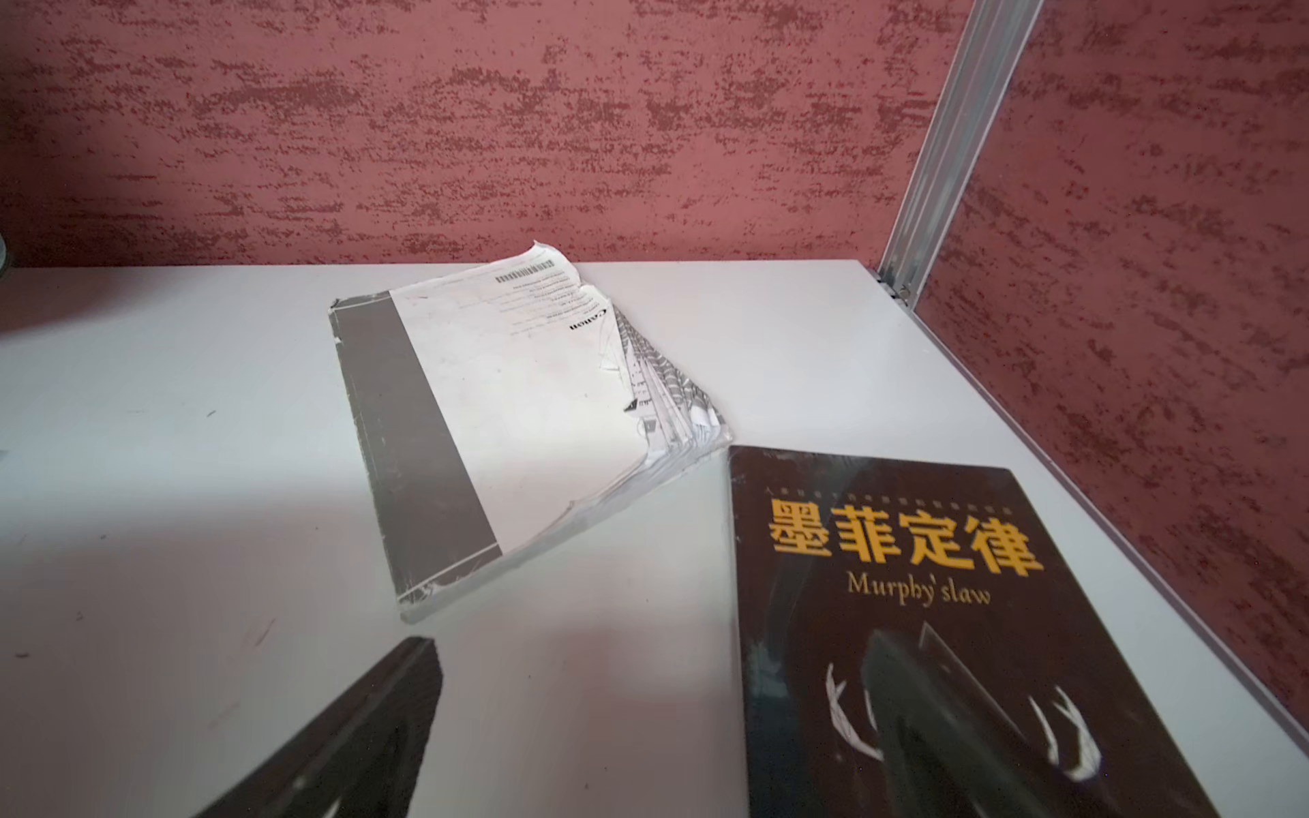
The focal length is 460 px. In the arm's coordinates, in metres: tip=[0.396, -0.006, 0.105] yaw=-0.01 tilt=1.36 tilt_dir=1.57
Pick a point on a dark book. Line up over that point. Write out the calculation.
Dark book: pixel (943, 691)
Spot straight below the gripper: (648, 796)
Offset right in the picture ~ 0.049 m
Offset up in the picture ~ -0.012 m (measured parallel to the ground, though from here the point appears above the landing spot)
Picture right, in the arm's axes = (cos(yaw), sin(yaw)) = (cos(-0.01), sin(-0.01)) = (1.000, -0.010)
Picture up, in the arm's axes = (-sin(yaw), cos(yaw)) = (0.010, 1.000)
Move = offset right * picture right + offset up * picture up = 0.049 * (1.000, -0.010) + (-0.012) * (0.010, 1.000) = (0.049, -0.012) m
Target = tip + move = (0.396, -0.006) + (0.049, -0.012) = (0.445, -0.018) m
Length of the move = sqrt(0.049**2 + (-0.012)**2) = 0.050 m
Lined up to begin with (within 0.02 m)? 0.050 >= 0.02, so no
